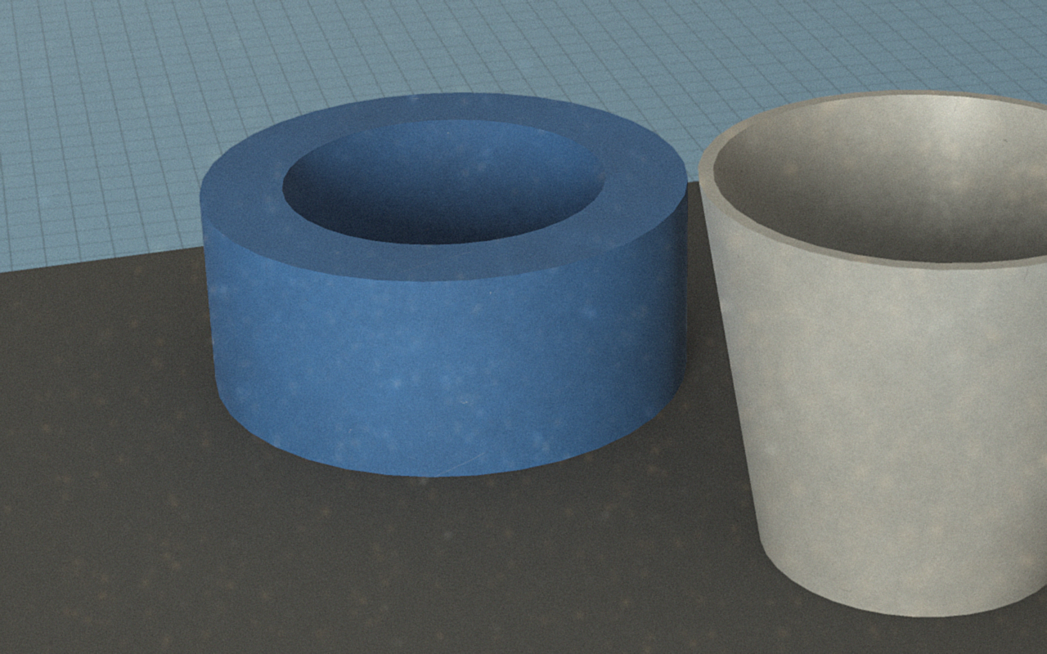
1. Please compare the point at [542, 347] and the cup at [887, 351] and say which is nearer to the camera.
cup at [887, 351]
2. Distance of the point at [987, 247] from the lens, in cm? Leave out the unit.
51.9
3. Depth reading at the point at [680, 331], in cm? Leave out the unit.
57.0
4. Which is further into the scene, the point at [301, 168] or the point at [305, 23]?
point at [305, 23]
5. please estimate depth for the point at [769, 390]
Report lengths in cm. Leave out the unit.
47.3
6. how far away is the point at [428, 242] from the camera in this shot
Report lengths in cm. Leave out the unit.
61.8
